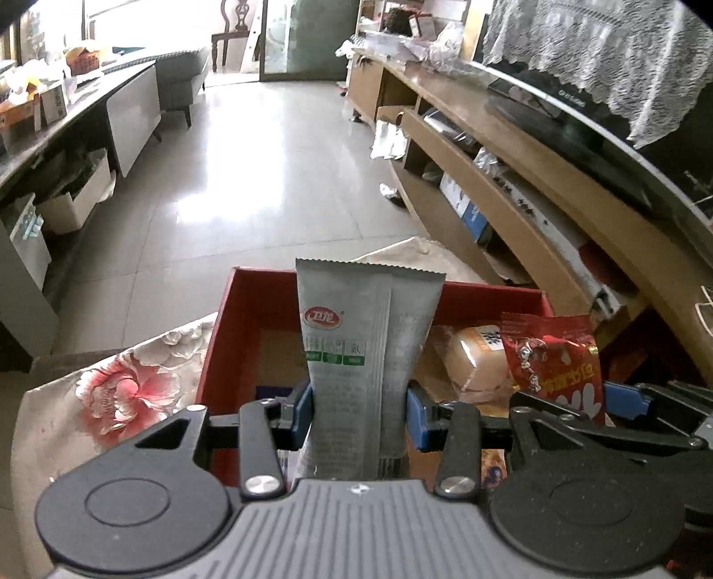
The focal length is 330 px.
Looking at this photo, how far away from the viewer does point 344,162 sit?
1105 mm

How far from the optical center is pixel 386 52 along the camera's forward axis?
0.911 meters

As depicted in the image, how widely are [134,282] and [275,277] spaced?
0.605 m

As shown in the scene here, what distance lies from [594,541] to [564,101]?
29.41 inches

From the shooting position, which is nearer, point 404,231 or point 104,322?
point 104,322

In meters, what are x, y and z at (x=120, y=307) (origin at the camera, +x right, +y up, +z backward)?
(-0.527, 0.002, -0.594)

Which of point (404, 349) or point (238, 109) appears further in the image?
point (238, 109)

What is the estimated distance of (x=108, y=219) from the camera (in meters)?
0.773

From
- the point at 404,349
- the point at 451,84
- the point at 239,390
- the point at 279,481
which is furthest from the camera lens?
the point at 451,84

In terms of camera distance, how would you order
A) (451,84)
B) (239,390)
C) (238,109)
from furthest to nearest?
(238,109)
(451,84)
(239,390)

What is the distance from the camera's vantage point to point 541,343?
0.152 m

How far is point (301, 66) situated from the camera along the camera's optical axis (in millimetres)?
1972

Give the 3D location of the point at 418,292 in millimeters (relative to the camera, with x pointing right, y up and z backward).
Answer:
(25, 7, -139)

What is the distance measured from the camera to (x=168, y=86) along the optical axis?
1015 mm

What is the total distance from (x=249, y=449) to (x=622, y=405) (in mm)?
182

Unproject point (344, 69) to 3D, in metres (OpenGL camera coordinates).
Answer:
(-0.111, 1.818, -2.046)

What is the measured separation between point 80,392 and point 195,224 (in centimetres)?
68.2

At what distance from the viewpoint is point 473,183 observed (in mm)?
526

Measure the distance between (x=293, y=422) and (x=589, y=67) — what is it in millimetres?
731

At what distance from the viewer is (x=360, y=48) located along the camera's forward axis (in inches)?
44.55

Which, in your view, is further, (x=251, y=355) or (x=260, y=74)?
(x=260, y=74)

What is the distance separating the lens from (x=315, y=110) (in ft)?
4.885

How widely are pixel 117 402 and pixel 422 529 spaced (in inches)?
11.32
